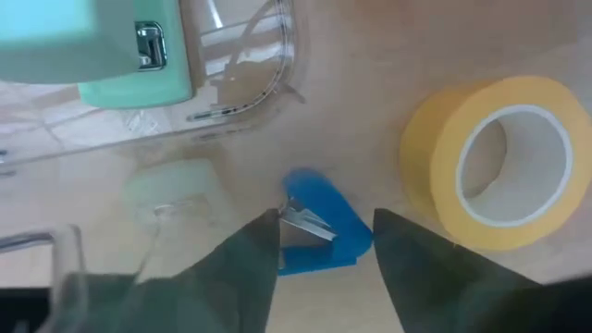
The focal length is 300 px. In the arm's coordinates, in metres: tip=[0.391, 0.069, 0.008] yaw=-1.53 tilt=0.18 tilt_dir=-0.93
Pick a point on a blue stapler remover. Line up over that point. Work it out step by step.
Blue stapler remover: pixel (319, 227)
Spot straight below the gripper: (326, 221)
Error right in the image ~ -0.002 m
Error up in the image ~ -0.002 m
Image right, in the arm's axes = (cos(yaw), sin(yaw)) = (cos(-1.53), sin(-1.53)) = (0.041, -0.999)
Image up, in the arm's axes = (-sin(yaw), cos(yaw)) = (0.999, 0.041)
Move = error right * image right + error up * image up = -0.002 * (0.041, -0.999) + (-0.002) * (0.999, 0.041) = (-0.002, 0.002) m
Goal = tip + move = (0.391, 0.069) + (-0.002, 0.002) = (0.389, 0.071) m
Length of the move = sqrt((-0.002)**2 + 0.002**2) = 0.003 m
Lined up before the move (within 0.02 m)? 0.003 < 0.02, so yes
